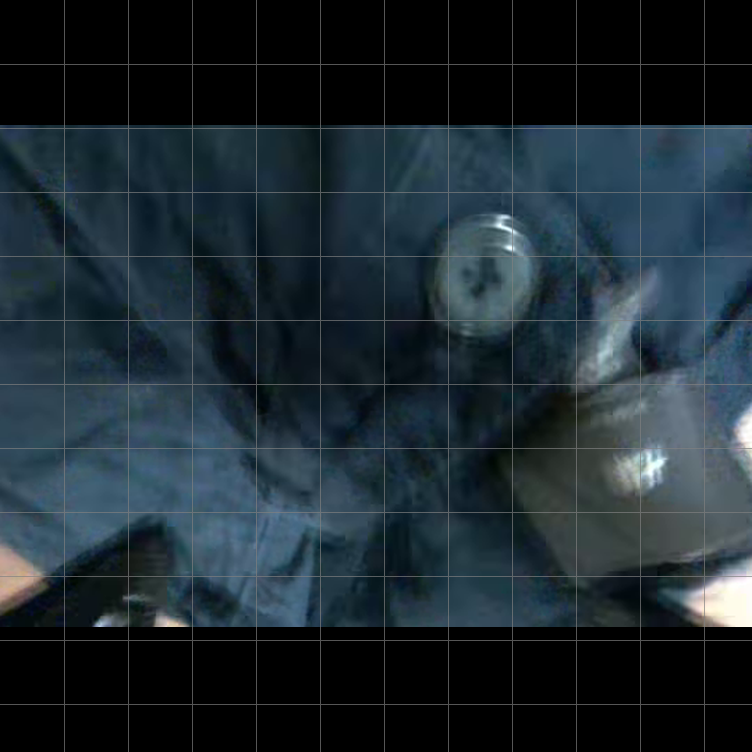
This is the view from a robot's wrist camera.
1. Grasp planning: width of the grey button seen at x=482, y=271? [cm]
2.6 centimetres
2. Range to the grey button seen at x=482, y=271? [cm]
12.0 centimetres
